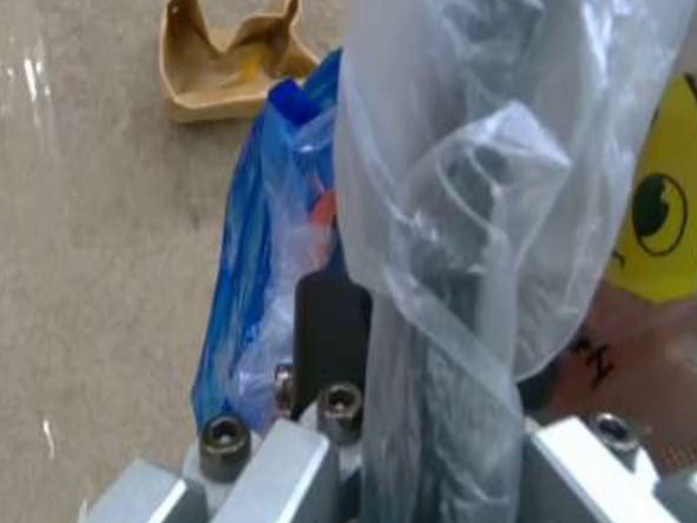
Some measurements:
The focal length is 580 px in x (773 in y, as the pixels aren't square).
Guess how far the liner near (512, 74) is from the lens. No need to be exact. 7cm
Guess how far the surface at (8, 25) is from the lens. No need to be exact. 52cm
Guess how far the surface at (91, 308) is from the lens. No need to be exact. 46cm
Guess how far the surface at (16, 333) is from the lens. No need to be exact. 44cm
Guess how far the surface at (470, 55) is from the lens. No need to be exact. 7cm
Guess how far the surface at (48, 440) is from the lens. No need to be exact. 42cm
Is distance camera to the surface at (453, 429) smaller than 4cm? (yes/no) no
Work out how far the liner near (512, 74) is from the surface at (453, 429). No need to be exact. 4cm
